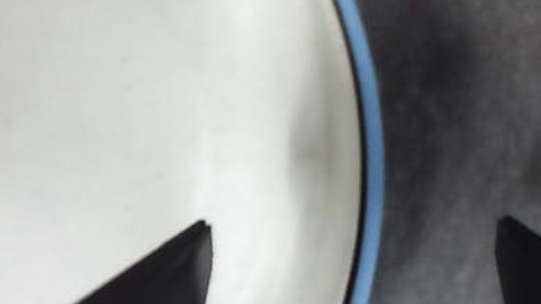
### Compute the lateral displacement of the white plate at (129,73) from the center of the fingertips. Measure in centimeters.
Left 6.1 cm.

